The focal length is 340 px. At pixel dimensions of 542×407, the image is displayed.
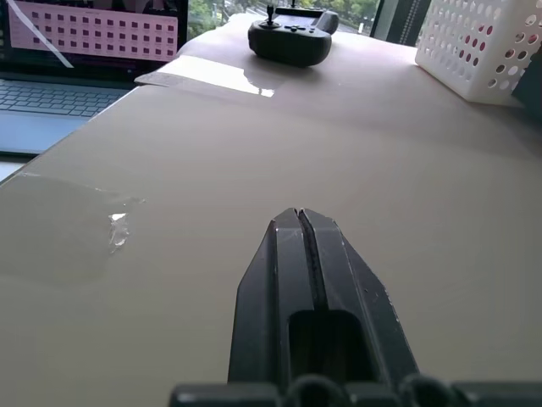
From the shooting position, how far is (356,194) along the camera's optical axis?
0.208 metres

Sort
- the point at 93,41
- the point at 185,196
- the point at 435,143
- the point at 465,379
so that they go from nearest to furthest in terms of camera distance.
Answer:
the point at 465,379
the point at 185,196
the point at 435,143
the point at 93,41

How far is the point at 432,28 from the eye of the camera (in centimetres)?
44.6

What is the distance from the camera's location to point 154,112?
259 mm

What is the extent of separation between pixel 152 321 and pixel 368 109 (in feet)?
0.924

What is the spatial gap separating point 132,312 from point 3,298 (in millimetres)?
48

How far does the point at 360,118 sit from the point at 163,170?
189 mm

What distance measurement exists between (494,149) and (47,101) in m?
0.699

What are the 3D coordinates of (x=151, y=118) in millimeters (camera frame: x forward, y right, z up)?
(251, -91, 67)

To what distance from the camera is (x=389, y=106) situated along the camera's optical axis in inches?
13.36

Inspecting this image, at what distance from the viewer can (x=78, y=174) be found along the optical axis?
7.35 inches

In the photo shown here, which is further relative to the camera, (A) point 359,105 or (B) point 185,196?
(A) point 359,105

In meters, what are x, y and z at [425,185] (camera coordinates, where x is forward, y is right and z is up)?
(0.228, 0.106, 0.014)

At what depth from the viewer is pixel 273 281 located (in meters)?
0.068

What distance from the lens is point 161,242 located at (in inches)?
6.16

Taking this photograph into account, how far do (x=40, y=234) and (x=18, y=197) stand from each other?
1.29 inches

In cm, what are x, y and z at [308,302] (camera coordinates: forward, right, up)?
(6.2, 0.7, -1.8)

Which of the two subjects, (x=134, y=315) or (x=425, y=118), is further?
(x=425, y=118)

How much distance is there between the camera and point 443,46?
42.3cm

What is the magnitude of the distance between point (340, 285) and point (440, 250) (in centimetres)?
13.7

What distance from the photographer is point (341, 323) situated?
6.2 cm

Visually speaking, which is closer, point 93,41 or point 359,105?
point 359,105

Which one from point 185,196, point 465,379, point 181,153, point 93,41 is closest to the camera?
point 465,379
